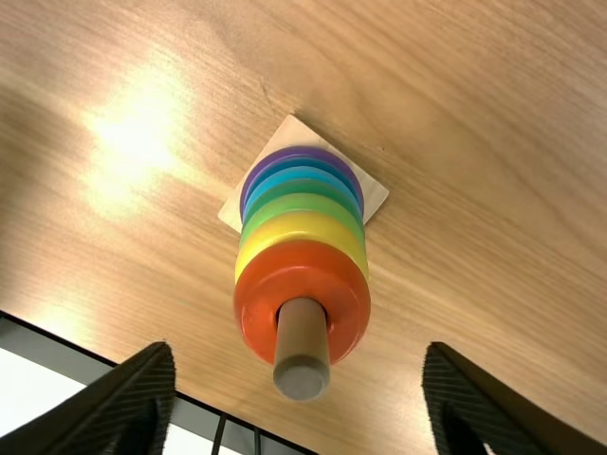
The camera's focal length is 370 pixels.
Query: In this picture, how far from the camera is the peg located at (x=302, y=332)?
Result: 3.9 in.
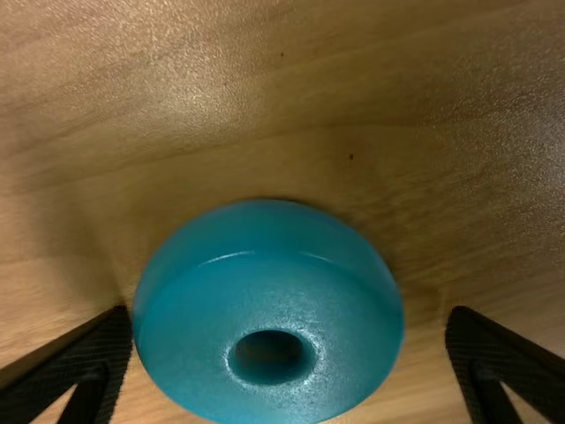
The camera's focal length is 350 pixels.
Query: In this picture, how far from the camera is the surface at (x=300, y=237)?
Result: 2.6 in.
